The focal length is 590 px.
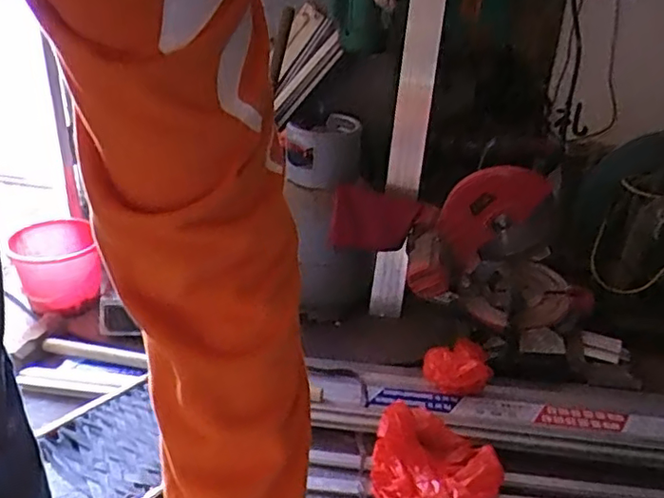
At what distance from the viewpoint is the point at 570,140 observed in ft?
6.12

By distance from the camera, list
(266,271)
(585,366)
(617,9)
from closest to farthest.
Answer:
(266,271) < (585,366) < (617,9)

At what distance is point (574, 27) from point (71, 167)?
1.47m

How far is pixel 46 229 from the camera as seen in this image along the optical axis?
1.62 m

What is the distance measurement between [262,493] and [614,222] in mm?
1502

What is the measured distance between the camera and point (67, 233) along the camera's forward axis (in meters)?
1.64

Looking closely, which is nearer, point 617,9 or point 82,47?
point 82,47

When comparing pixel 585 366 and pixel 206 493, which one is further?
pixel 585 366

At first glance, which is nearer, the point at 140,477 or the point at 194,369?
the point at 194,369

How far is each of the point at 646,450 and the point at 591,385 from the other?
24.1cm

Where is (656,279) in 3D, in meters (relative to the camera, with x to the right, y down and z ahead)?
(0.869, 0.083, 1.580)

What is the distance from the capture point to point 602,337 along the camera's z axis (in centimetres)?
146.1

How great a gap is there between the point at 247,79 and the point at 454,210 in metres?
1.24

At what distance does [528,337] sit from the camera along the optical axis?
133.9 centimetres

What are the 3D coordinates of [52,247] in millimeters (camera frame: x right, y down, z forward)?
(-763, -4, 1617)

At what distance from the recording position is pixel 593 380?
135.9cm

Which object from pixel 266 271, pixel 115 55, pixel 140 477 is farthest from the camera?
pixel 140 477

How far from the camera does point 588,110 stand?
1.79 meters

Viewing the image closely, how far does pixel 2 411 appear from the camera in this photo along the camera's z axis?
1.898 ft

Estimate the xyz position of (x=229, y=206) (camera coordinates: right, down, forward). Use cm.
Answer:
(-5.3, -2.2, 30.8)

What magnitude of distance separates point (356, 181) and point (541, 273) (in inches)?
20.83

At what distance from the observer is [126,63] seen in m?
0.27

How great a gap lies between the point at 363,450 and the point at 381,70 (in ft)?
3.86
